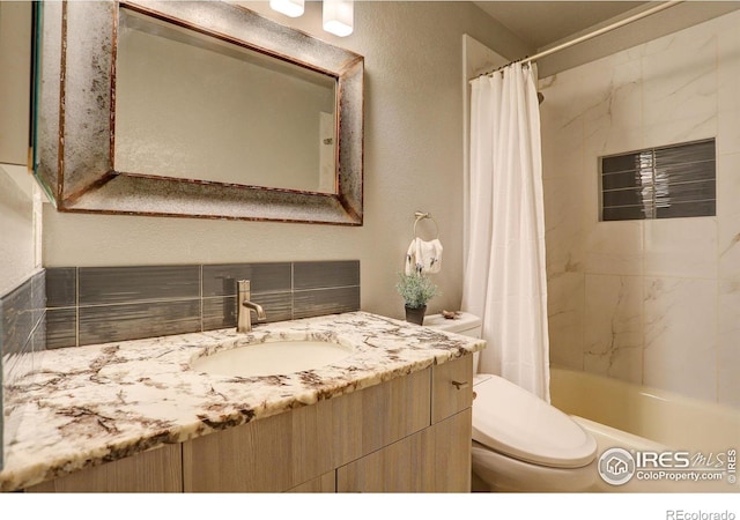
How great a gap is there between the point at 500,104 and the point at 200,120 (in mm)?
1366

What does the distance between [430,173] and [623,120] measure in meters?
1.25

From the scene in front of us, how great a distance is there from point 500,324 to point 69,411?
63.7 inches

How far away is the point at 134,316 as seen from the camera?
3.26ft

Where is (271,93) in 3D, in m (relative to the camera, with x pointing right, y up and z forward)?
(-0.34, 0.57, 1.26)

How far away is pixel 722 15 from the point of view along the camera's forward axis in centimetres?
178

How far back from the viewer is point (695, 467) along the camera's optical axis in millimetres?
1252

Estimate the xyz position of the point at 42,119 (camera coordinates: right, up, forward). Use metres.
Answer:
(-0.76, 0.32, 0.86)

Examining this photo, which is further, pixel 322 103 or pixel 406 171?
pixel 406 171

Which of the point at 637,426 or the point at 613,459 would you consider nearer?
the point at 613,459

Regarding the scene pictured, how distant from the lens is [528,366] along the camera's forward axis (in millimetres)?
1678

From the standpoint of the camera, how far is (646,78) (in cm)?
201

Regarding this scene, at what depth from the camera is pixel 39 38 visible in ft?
1.96

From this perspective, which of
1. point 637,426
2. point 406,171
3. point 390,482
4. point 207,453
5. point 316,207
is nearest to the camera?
point 207,453

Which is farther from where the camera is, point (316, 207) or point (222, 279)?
point (316, 207)

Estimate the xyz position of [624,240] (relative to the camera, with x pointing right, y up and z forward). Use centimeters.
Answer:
(145, 11, 212)

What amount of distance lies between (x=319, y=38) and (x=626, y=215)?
6.25 ft

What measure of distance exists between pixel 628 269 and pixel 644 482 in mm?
1266

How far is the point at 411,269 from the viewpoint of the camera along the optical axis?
62.7 inches

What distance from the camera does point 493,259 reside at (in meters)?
1.78

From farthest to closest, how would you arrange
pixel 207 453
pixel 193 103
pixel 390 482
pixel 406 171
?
pixel 406 171
pixel 193 103
pixel 390 482
pixel 207 453

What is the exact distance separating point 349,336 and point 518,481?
0.66 m

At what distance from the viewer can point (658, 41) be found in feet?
6.47
